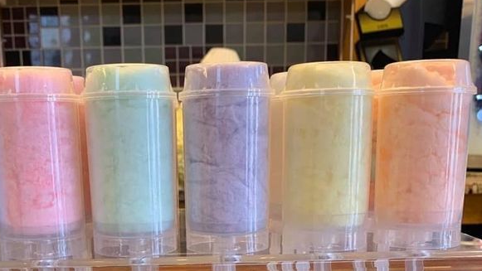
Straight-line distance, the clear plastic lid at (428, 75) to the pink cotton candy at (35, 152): 22.0 cm.
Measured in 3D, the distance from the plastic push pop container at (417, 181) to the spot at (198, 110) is 12.9 cm.
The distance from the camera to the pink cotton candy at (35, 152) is 46.7 cm.
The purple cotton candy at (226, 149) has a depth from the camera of 46.8 cm.
